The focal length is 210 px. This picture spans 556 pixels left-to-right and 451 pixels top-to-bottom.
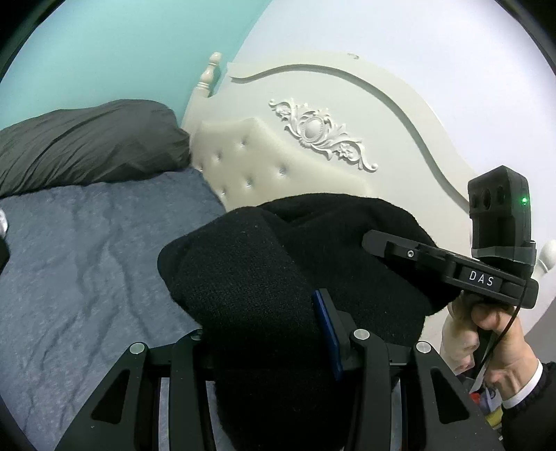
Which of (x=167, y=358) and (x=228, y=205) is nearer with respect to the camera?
(x=167, y=358)

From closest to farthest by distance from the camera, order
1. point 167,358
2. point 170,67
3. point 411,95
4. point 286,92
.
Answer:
point 167,358, point 411,95, point 286,92, point 170,67

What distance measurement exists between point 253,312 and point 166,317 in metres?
0.41

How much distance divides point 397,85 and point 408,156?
18.0cm

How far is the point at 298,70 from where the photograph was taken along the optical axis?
514mm

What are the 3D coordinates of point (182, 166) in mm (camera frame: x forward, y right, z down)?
(794, -393, -282)

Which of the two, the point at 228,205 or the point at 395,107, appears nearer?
the point at 395,107

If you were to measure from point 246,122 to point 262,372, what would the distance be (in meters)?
0.74

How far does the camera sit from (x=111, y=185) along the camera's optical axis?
57.4 centimetres

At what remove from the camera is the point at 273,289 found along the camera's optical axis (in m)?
0.09

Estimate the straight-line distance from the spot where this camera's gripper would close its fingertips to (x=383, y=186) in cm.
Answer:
42.0

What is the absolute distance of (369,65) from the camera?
377 mm

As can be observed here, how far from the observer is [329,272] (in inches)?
5.27

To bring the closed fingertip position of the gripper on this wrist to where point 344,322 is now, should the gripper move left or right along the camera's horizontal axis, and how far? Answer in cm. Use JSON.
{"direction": "right", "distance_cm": 2.8}

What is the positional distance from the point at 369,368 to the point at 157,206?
0.72 m

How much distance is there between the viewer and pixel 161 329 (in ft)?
1.16

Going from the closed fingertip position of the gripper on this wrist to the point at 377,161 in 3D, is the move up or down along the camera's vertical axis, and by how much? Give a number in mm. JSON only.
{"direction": "up", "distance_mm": 203}

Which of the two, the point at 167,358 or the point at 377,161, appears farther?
the point at 377,161

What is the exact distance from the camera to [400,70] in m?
0.42

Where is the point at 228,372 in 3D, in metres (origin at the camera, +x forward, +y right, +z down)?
(0.064, -0.018, 0.050)

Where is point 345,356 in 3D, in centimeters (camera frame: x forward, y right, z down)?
(6.4, 2.4, 4.3)

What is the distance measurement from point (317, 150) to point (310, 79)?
23.0 centimetres

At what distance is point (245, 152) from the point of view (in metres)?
0.67

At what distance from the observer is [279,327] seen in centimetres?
7.7

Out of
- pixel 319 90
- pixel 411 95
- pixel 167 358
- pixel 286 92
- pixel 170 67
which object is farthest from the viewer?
pixel 170 67

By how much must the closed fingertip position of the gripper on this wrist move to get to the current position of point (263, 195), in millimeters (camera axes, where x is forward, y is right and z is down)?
(516, -41, -153)

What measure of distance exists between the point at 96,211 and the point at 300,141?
63.9cm
